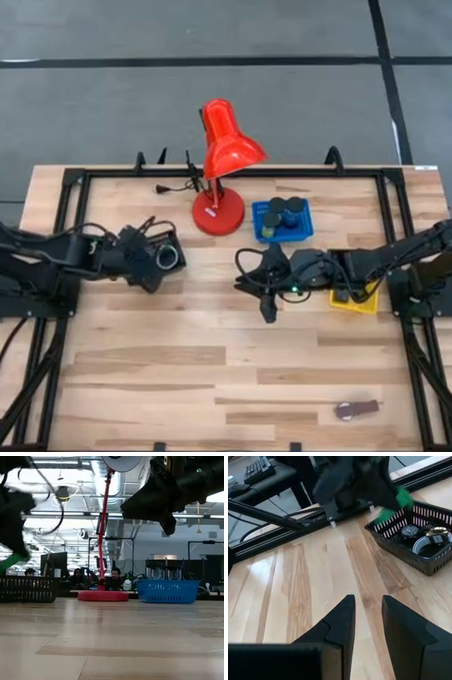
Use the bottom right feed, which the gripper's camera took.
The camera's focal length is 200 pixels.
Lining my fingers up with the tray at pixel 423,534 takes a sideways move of 12.0 centimetres right.
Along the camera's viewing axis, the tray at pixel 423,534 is 35.8 centimetres out.
